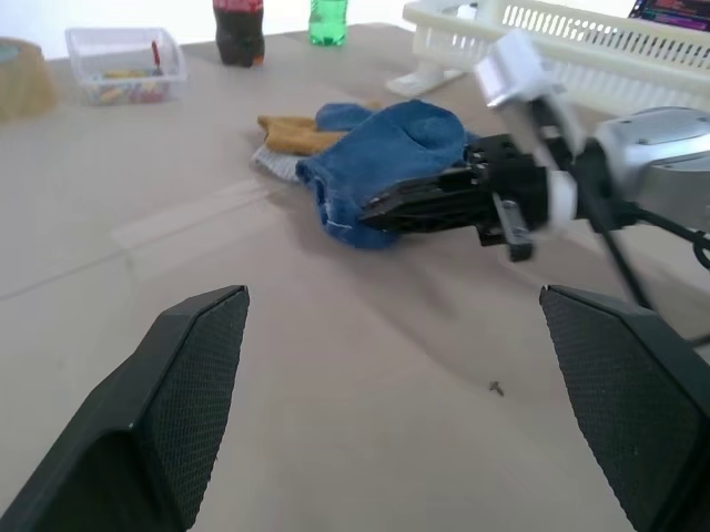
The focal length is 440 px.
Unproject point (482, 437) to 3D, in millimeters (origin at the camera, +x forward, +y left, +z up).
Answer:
(190, -56, -74)

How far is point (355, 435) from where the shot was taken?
0.19 m

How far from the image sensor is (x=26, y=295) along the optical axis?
0.23 meters

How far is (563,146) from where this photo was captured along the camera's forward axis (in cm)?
22.1

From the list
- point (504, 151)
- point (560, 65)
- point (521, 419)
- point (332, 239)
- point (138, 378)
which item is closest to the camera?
point (138, 378)

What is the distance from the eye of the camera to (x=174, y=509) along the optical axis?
0.212ft

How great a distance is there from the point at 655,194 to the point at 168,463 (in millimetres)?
249

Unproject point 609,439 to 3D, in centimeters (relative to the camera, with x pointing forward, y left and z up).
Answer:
(7.6, -4.5, -3.0)

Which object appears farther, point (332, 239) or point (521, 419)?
point (332, 239)

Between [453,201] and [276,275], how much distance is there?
11.2 centimetres

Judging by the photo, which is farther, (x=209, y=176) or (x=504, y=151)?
(x=209, y=176)

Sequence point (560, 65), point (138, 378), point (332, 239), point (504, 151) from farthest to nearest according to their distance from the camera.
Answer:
point (560, 65)
point (332, 239)
point (504, 151)
point (138, 378)

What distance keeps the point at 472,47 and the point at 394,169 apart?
0.19 metres

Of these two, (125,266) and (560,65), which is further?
(560,65)

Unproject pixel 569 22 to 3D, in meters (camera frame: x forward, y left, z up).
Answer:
(0.556, -0.279, 0.318)

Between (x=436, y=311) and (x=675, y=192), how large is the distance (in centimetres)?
13.5

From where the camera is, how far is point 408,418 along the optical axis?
0.640ft

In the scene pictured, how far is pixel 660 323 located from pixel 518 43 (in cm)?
18.0

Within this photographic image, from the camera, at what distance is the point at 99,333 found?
216 mm

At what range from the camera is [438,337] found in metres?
0.24

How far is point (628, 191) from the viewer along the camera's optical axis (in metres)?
0.23

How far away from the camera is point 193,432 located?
0.07 metres

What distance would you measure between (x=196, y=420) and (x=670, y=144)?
249 mm
